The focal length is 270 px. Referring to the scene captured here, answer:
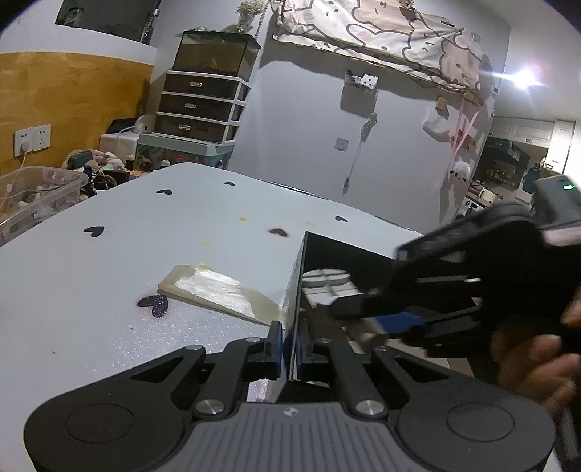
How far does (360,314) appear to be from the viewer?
0.542 feet

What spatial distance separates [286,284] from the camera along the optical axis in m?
0.30

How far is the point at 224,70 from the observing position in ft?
2.71

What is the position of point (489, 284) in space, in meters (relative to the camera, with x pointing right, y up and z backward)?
(0.102, -0.010, -0.111)

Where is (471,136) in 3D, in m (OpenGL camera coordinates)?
(0.852, 0.601, -0.954)

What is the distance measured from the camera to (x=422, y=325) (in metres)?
0.16

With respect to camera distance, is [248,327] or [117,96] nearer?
[248,327]

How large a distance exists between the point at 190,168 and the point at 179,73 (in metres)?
0.60

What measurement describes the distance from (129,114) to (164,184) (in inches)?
36.16

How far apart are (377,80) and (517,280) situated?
3.886 feet

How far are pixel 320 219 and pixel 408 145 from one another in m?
0.85

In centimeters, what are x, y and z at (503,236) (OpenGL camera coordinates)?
(9.5, 1.3, -9.3)

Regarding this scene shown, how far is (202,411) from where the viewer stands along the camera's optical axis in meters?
0.06

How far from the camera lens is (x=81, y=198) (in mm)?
587

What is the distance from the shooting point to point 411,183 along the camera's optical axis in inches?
44.60

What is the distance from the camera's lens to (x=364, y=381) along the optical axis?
0.07m

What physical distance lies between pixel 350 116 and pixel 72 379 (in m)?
1.23

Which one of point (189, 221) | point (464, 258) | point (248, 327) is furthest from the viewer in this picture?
point (189, 221)

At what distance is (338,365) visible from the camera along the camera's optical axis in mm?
81

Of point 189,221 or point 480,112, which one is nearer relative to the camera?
point 189,221

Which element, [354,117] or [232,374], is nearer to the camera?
[232,374]

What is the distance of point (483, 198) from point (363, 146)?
2128 millimetres

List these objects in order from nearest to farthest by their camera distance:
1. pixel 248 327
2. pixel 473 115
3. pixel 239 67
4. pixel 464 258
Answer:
pixel 464 258 < pixel 248 327 < pixel 239 67 < pixel 473 115
